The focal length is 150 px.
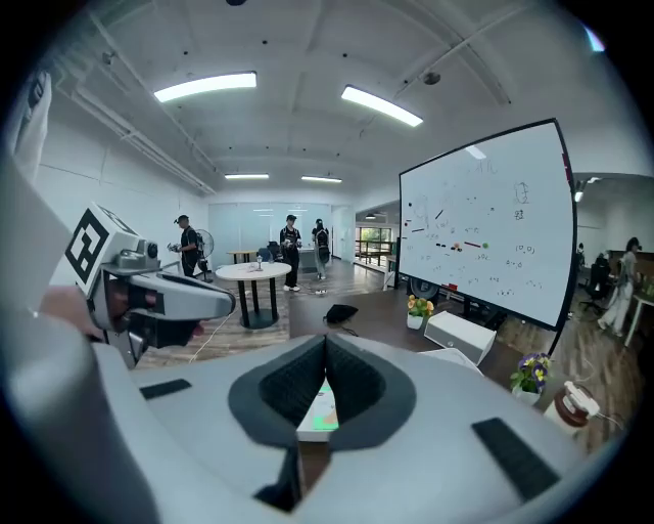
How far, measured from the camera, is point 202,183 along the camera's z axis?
3352 mm

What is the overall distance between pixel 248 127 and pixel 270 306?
3.84 m

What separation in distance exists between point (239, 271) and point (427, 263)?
1.93 metres

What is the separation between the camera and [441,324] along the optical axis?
48.1 cm

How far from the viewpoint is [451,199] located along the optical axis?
76.4 cm

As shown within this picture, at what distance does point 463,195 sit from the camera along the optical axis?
67.9cm

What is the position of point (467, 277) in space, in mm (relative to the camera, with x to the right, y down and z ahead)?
(807, 105, 695)

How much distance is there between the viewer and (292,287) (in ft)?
11.15

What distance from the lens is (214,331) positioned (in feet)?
5.26

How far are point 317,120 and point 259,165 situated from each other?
2.57 meters

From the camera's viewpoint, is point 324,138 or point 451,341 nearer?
point 451,341

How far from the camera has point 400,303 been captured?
0.86 m

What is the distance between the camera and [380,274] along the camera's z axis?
4.46 m

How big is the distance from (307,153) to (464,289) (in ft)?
15.72

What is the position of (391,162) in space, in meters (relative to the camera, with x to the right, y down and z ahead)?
(1.808, -2.674, 3.641)

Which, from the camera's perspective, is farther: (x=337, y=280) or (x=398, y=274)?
(x=337, y=280)

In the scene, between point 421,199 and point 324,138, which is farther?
point 324,138
